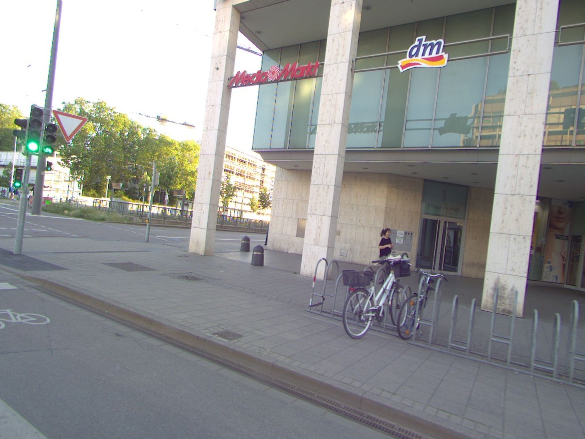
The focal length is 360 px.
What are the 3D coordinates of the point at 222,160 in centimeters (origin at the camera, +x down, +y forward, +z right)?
(-217, 1398, -271)

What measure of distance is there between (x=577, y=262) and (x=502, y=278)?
518 inches

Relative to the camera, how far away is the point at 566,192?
51.1 ft

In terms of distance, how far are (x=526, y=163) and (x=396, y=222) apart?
8202 mm

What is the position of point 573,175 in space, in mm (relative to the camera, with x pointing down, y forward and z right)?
(-1441, 12293, 9527)

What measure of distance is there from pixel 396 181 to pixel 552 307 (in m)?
7.80

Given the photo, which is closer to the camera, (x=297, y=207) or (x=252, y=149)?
(x=252, y=149)

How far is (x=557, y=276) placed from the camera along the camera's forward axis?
58.7ft

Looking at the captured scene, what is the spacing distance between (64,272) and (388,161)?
36.6 ft

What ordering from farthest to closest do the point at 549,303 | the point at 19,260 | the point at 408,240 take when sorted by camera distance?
the point at 408,240
the point at 549,303
the point at 19,260

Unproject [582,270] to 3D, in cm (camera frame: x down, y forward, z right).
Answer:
(235, 1716, 1381)

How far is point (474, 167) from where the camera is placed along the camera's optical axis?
13067mm

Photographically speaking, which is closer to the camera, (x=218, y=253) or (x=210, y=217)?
(x=210, y=217)

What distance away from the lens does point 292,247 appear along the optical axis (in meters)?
18.5

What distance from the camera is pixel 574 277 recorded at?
17926 millimetres

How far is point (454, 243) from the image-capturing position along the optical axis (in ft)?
67.4

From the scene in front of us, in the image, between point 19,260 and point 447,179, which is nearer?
point 19,260

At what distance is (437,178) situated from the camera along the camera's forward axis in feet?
52.5

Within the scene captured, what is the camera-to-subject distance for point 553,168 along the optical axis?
463 inches

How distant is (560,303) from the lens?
1136 centimetres

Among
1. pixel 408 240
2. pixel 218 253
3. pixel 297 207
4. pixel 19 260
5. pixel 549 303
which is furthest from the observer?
pixel 297 207

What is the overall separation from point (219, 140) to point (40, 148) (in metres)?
6.03

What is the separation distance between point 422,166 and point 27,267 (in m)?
12.7
